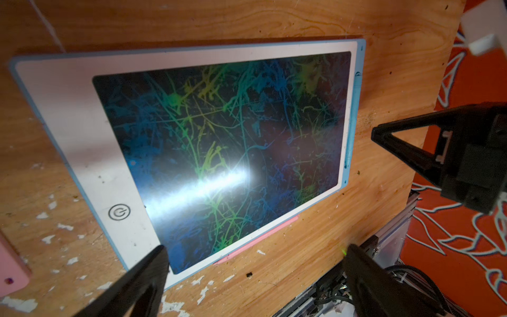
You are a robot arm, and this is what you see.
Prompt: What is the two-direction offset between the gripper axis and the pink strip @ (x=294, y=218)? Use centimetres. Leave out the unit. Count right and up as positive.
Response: (5.3, -9.4)

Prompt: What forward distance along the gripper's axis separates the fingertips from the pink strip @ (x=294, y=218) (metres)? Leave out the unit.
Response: 0.117

